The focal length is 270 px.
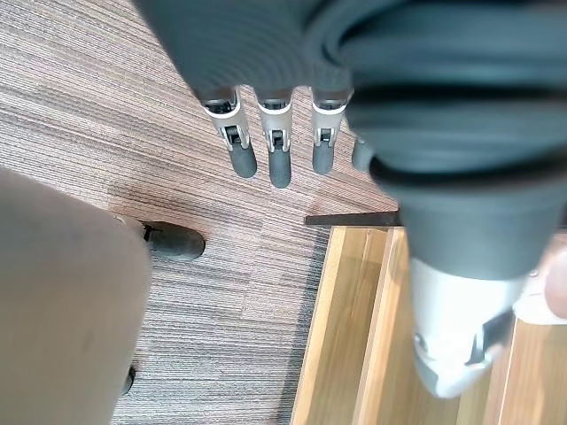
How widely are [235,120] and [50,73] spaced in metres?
0.536

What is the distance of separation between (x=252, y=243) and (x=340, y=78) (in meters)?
0.553

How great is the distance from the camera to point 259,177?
60.8 centimetres

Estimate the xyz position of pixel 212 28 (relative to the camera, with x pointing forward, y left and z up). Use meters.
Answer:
(0.061, 0.018, 0.044)

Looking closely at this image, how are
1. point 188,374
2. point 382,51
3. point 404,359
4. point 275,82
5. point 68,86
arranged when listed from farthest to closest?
1. point 188,374
2. point 68,86
3. point 404,359
4. point 275,82
5. point 382,51

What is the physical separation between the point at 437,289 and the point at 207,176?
54.4 cm

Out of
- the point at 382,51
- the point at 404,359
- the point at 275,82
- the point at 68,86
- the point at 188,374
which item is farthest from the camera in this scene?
the point at 188,374

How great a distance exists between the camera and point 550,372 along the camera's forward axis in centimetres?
24.7

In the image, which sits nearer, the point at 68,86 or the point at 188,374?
the point at 68,86

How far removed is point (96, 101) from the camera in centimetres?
47.9

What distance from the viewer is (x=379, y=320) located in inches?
15.81

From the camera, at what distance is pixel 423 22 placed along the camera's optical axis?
4.4 centimetres

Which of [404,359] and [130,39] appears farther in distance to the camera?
[130,39]

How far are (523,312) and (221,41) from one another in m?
0.316

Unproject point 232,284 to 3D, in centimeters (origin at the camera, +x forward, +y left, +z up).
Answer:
(58.7, 12.9, -13.8)

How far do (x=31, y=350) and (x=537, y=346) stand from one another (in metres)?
0.362

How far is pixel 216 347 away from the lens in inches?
22.64

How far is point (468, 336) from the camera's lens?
3.10 inches

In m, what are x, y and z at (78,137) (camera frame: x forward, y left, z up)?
(0.469, 0.374, 0.149)

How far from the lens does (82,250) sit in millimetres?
145

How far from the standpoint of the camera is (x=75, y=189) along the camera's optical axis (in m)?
0.468

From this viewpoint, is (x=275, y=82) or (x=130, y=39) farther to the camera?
(x=130, y=39)

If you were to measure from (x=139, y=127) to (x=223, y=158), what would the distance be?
163 millimetres
